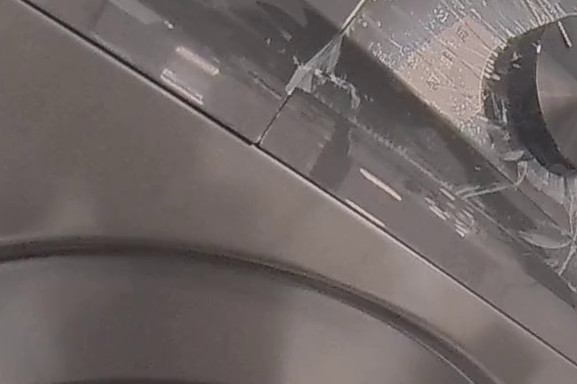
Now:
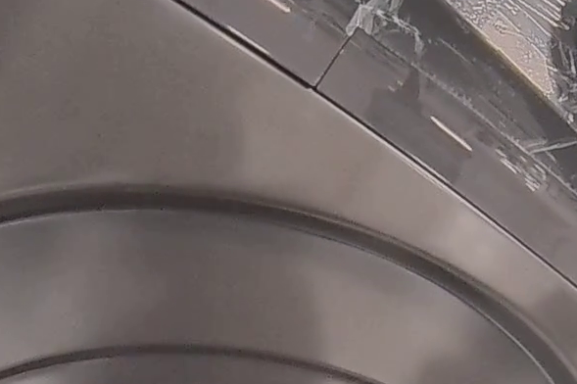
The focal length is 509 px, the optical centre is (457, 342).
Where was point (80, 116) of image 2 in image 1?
[39, 172]
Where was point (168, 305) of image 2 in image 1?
[126, 344]
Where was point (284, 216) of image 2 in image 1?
[231, 262]
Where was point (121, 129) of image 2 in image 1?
[78, 185]
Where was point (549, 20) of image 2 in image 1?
[481, 71]
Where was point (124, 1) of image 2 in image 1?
[77, 64]
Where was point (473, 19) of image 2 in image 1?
[407, 75]
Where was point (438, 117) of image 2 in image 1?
[368, 169]
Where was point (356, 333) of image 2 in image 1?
[301, 366]
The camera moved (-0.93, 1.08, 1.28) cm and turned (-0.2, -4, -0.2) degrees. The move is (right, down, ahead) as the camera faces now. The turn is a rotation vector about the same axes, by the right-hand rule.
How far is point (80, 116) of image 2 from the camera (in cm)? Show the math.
Same point in image 1: (39, 172)
Lens distortion: too large to triangulate
Depth ≈ 10.4 cm
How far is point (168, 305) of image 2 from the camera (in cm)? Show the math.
Same point in image 1: (126, 344)
Lens distortion: too large to triangulate
Depth ≈ 13.9 cm
